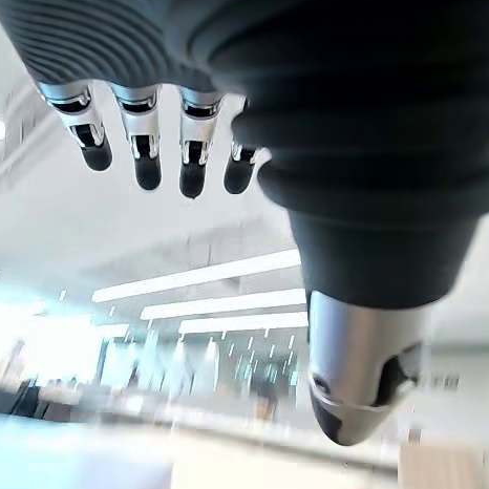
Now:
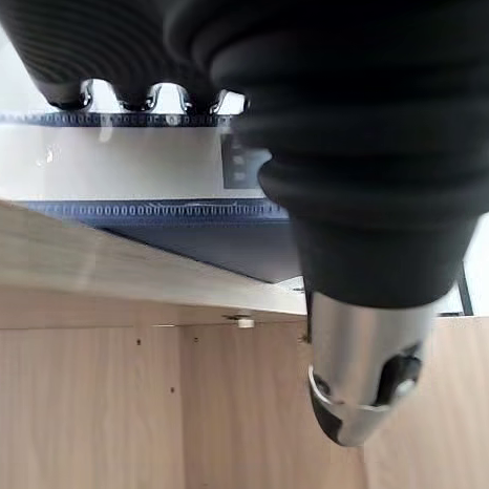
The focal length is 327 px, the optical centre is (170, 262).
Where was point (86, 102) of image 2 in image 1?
moved
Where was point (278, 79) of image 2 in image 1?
on the gripper
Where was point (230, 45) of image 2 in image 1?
on the gripper
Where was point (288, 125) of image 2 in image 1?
on the gripper
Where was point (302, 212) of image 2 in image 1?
on the gripper
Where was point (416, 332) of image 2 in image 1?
on the gripper
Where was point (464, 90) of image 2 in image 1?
on the gripper
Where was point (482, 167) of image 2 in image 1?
on the gripper
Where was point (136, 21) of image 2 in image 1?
on the gripper
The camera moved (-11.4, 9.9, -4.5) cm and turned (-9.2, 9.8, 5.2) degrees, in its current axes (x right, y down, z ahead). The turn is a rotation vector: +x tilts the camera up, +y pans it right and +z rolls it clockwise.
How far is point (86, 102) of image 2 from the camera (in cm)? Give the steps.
Match in image 1: it moved, so can't triangulate
Depth by eye ≈ 11.1 cm
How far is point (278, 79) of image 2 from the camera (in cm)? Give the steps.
Match in image 1: it moves with the camera, so can't triangulate
Depth by eye ≈ 5.2 cm
